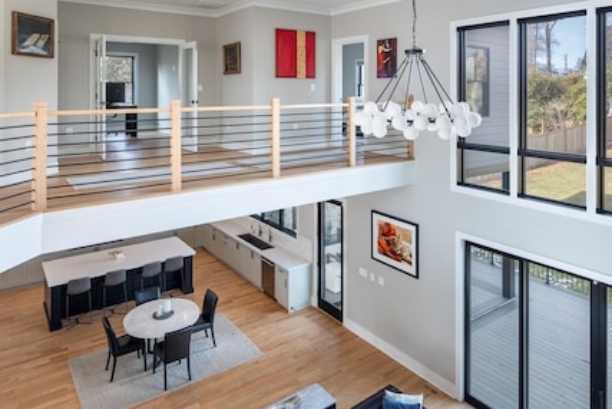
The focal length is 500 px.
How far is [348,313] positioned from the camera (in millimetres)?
8566

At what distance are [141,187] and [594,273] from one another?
4780 millimetres

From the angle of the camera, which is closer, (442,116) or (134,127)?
(442,116)

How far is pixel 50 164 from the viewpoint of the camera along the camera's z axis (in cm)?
664

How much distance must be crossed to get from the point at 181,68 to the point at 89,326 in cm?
498

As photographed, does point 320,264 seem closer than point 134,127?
Yes

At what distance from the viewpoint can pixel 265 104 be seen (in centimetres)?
848

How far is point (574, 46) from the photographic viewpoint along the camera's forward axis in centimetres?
513

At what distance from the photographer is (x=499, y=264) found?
6.08m

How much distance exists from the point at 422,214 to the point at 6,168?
5378 millimetres

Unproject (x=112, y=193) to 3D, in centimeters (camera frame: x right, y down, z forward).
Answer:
(-195, -11, 506)

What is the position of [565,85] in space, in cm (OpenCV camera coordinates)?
(278, -127, 526)

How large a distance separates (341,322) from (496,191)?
156 inches

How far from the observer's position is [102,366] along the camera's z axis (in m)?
7.47

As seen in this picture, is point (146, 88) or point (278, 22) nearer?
point (278, 22)

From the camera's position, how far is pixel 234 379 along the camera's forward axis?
23.4ft

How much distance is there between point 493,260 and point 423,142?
6.08ft

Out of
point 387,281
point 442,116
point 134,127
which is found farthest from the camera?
point 134,127

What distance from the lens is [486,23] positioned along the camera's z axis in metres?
5.95

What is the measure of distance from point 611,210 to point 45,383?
748cm

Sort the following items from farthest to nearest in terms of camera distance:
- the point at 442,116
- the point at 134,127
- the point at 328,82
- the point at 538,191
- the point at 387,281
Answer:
the point at 134,127
the point at 328,82
the point at 387,281
the point at 538,191
the point at 442,116

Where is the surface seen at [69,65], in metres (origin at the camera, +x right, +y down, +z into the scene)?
(-3.88, -2.28, 8.29)

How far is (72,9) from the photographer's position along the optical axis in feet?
26.7
